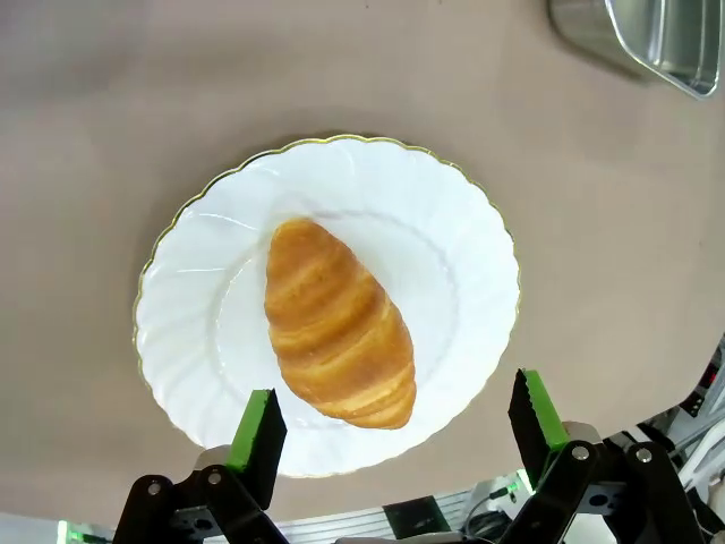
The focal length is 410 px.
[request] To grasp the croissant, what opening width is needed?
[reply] 6.5cm
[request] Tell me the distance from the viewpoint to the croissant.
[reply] 18.5cm
